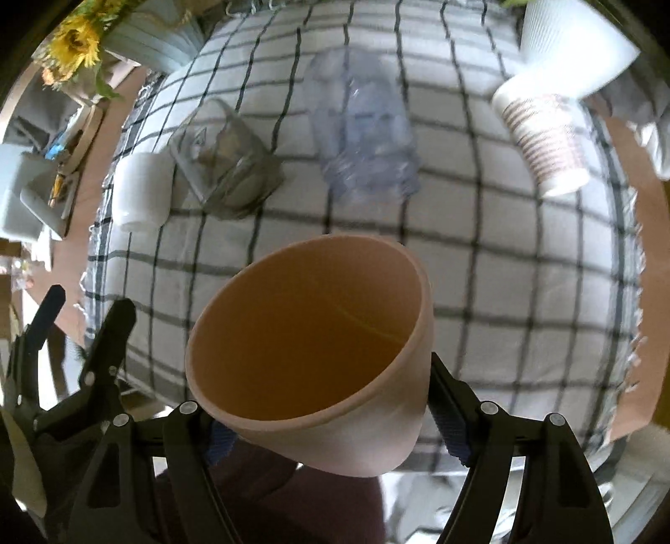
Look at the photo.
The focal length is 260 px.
**If you measured straight from the checked cloth near x=503, y=293 to the spot at x=484, y=361 with a ruler, what would you get? Reply in plain English.**
The checked cloth near x=503, y=293 and the spot at x=484, y=361 are 0.054 m apart.

**From the viewpoint of this shot, is the checked cloth near x=503, y=293 under 0.25 m away?**
yes

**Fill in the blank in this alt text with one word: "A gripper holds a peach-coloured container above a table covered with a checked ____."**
tablecloth

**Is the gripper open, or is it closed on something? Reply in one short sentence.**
Its jaws are spread apart and appear to be closed around a peach-coloured container.

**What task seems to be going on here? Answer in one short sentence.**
The gripper seems to be picking up or moving a cup-shaped container over a table with other cups on it.

**How far into the scene is the spot at x=253, y=346, counting from the camera? Reply in plain English.**
The camera is separated from the spot at x=253, y=346 by 0.100 m.

